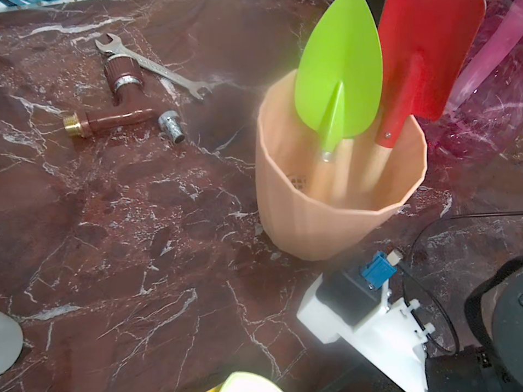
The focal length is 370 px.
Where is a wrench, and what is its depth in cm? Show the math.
Pixel: (203, 89)
Endpoints: (106, 42), (209, 92)
Span in pixels = √((209 - 106)² + (92 - 42)²) = 114 px
True span ≈ 13.4 cm
Distance from the camera = focal length × true span / span in pixels = 370 × 13.4 / 114 = 43.5 cm
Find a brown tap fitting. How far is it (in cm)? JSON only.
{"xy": [134, 109], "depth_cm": 39.0}
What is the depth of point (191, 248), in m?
0.360
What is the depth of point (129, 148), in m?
0.393
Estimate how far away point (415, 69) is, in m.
0.285
